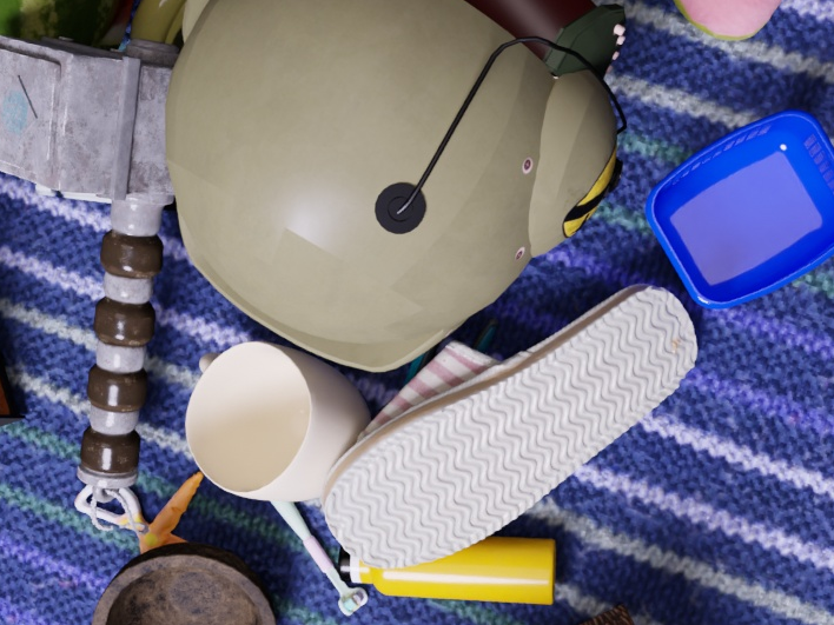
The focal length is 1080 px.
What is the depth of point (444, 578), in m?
0.703
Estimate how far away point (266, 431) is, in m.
0.663
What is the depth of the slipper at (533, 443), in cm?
69.2
